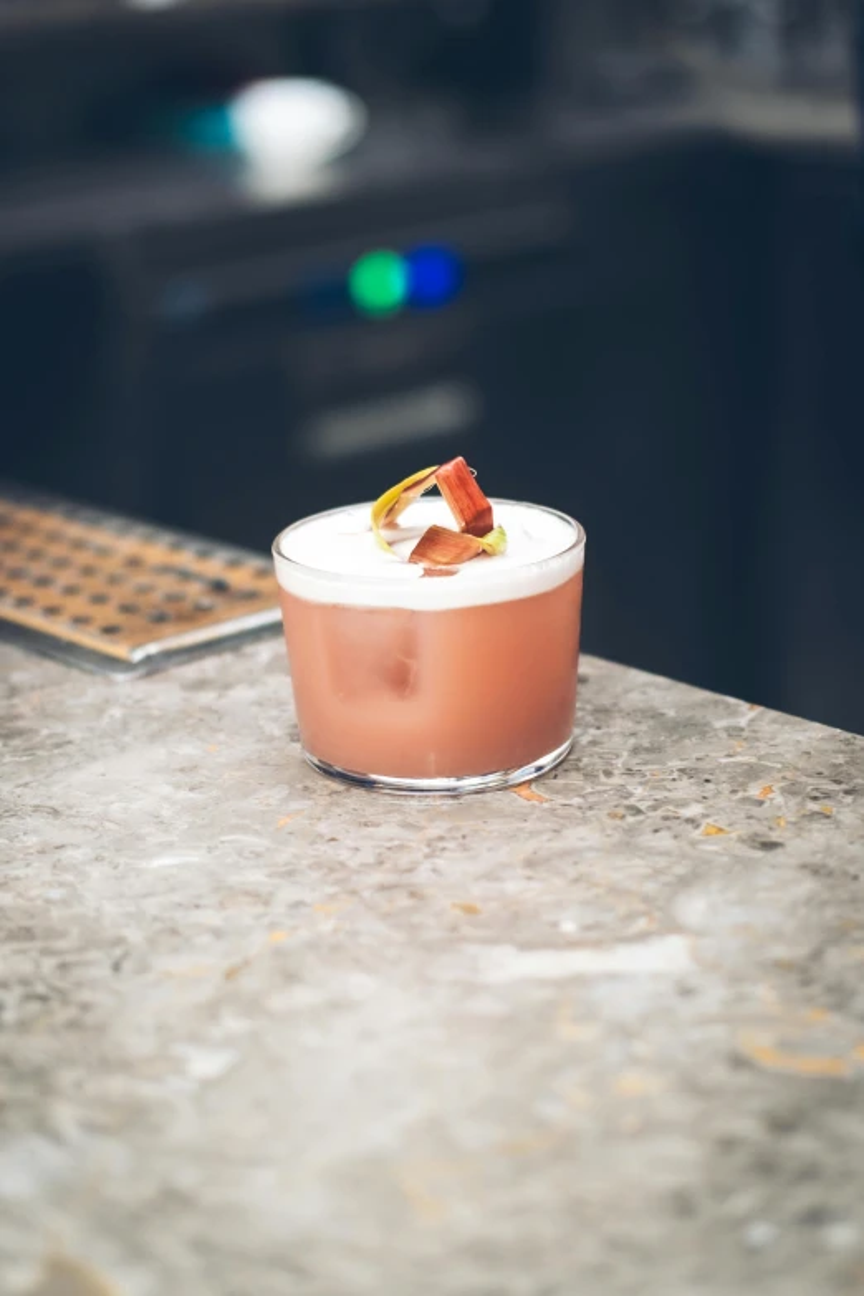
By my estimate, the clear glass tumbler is 68.4 cm from the camera.
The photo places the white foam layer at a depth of 67.7 cm.
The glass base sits 69.8 cm from the camera.
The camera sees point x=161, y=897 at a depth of 64.6 cm.
